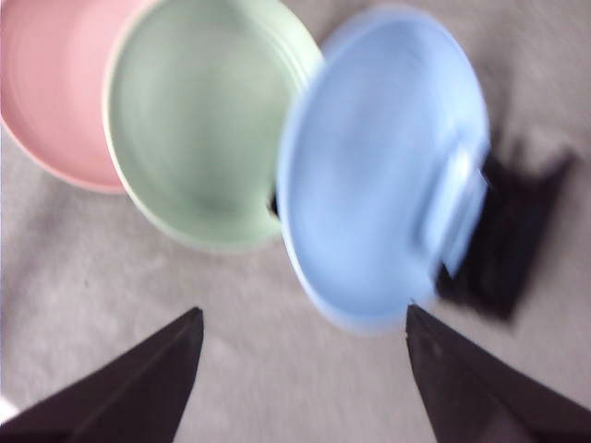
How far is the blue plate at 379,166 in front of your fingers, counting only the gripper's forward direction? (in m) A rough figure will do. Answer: 0.20 metres
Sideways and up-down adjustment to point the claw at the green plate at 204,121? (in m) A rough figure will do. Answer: Left: 0.08 metres, up: 0.03 metres
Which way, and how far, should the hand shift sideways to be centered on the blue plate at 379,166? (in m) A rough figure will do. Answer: Right: 0.06 metres
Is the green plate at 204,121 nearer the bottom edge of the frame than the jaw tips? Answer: No
